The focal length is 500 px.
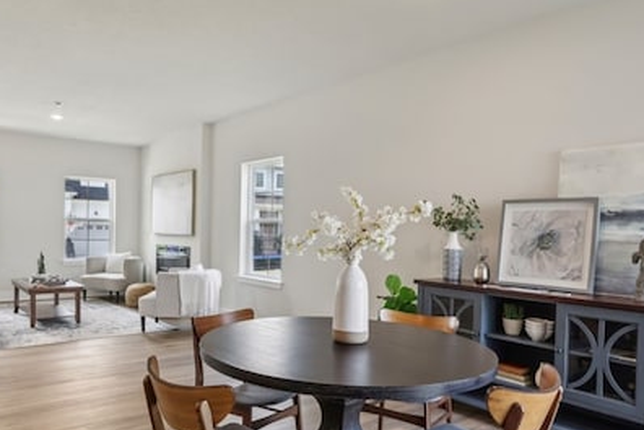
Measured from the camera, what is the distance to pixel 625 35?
319 centimetres

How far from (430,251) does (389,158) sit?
3.00 feet

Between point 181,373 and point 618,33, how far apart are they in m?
3.86

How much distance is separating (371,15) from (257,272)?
3.61 m

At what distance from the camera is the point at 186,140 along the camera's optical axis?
730cm

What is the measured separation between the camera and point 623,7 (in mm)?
3210

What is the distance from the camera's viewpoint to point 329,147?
5074 mm

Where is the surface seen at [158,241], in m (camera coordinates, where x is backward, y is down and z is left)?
(-7.99, 0.45, 2.72)

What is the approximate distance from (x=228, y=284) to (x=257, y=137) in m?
1.95

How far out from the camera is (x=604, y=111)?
3245 millimetres

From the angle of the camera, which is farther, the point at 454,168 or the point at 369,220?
the point at 454,168

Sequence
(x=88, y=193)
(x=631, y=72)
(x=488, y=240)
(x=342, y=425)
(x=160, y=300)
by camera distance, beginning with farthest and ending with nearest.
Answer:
(x=88, y=193) > (x=160, y=300) > (x=488, y=240) > (x=631, y=72) > (x=342, y=425)

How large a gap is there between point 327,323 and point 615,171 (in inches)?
76.6

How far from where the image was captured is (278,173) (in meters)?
5.92

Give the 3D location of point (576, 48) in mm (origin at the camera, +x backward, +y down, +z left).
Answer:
(-3386, -1043, -1583)

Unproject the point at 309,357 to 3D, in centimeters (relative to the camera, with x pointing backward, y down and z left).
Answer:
(-187, 54, 5)

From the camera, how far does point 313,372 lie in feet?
5.54

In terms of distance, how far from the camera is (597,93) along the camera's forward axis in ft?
10.8

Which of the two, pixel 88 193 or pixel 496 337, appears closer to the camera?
pixel 496 337

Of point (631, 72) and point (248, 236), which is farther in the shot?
point (248, 236)

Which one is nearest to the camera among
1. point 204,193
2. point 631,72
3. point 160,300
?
point 631,72

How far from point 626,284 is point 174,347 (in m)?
3.84

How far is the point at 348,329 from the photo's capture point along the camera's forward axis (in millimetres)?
2125
